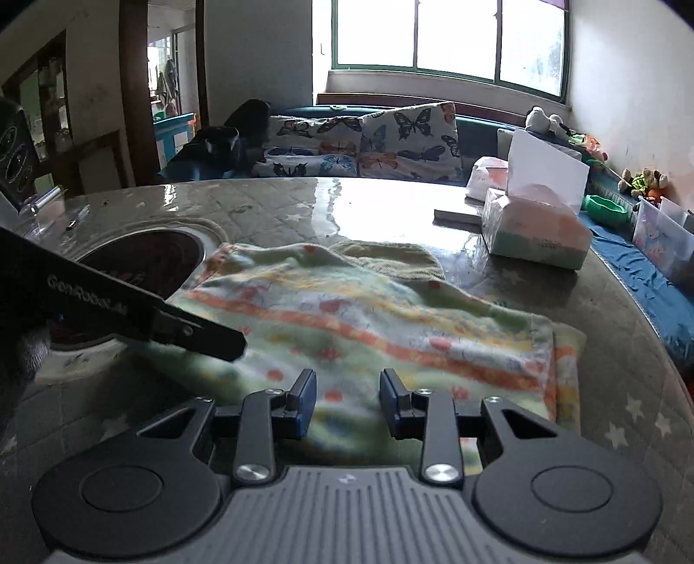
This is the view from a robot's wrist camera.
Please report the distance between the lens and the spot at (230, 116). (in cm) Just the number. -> 171.7
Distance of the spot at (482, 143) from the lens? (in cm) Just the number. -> 166.3
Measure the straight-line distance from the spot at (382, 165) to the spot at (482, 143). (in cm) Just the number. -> 65.0
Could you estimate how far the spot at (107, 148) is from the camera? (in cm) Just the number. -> 197.7
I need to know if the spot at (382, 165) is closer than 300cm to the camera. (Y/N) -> Y.
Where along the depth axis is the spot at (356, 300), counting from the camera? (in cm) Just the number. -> 22.3
